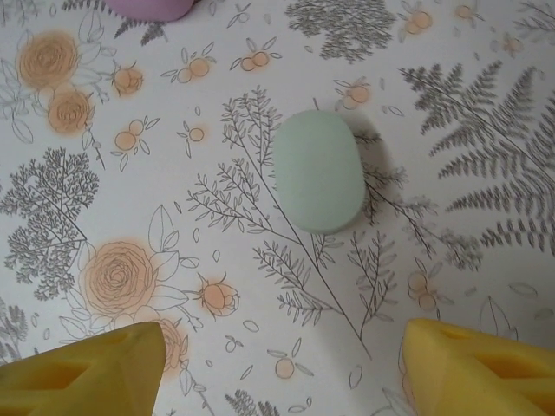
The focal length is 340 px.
Operator: From where this photo was taken, how far away is the surface at (401,133), in metres? Roughly is fine.
Robot: 0.18 meters
Operator: How far is the surface at (374,261) from me, looking through this camera, in metres? Roughly is fine.
Robot: 0.17 meters
Operator: Has the surface at (263,347) got more than 0.07 meters of space between it and the camera? Reply YES or NO.
Robot: YES
Operator: distance from camera to the surface at (194,328), in metres? Roughly is fine.
Robot: 0.17 meters
Operator: From the camera, how far is the surface at (37,226), in metres? Roughly is fine.
Robot: 0.19 meters
Operator: What is the distance between the camera and the surface at (143,308), in metres? Roughly is fine.
Robot: 0.18 meters
